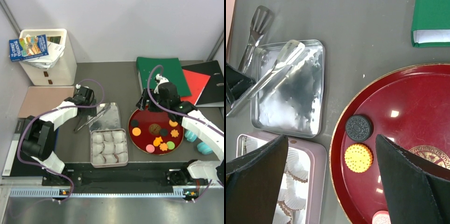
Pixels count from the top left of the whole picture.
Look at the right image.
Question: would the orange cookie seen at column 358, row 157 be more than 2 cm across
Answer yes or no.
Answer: yes

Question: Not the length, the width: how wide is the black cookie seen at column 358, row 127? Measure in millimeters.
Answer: 44 mm

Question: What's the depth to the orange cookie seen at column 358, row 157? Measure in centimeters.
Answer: 30.4 cm

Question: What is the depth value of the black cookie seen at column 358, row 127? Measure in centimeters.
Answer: 29.9 cm

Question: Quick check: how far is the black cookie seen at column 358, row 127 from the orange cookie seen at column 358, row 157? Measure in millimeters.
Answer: 51 mm

